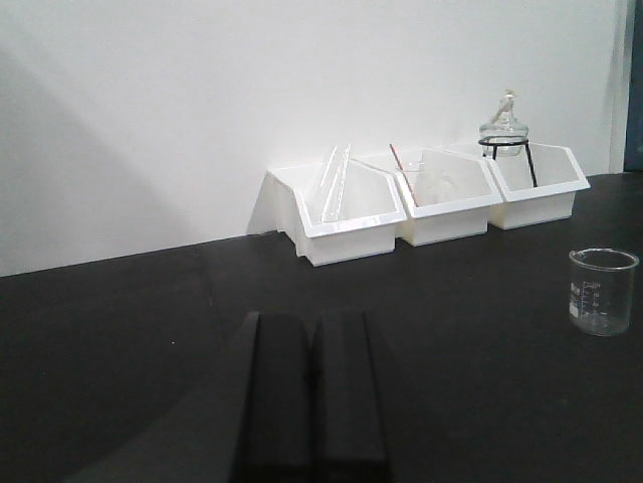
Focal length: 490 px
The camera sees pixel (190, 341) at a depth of 0.535 m.
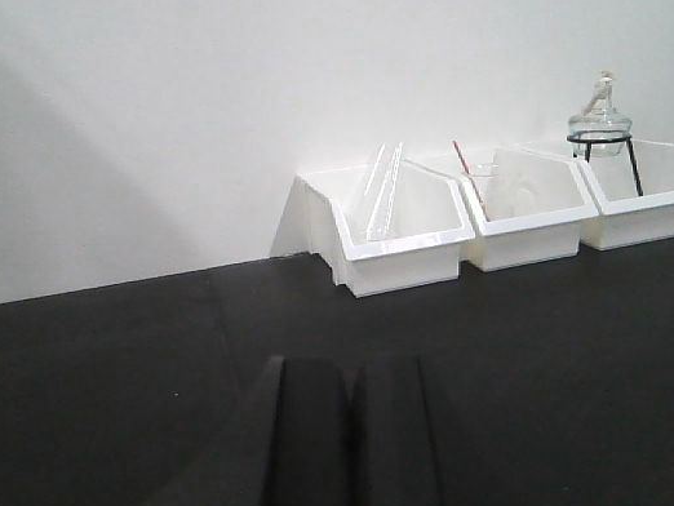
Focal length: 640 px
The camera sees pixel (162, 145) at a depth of 0.816 m.
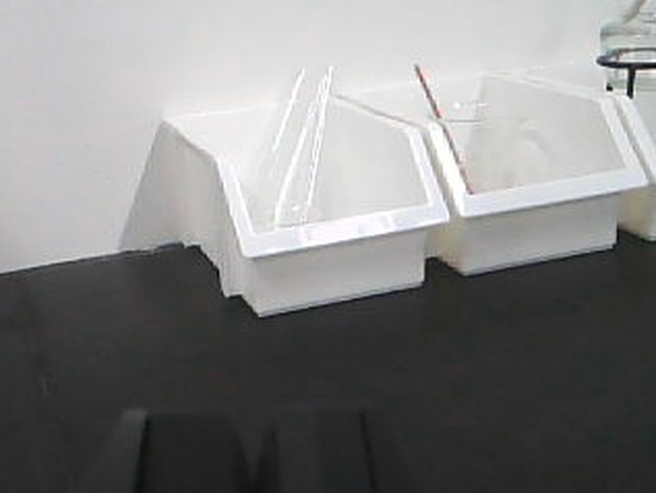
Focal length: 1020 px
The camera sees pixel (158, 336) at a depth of 0.689 m.
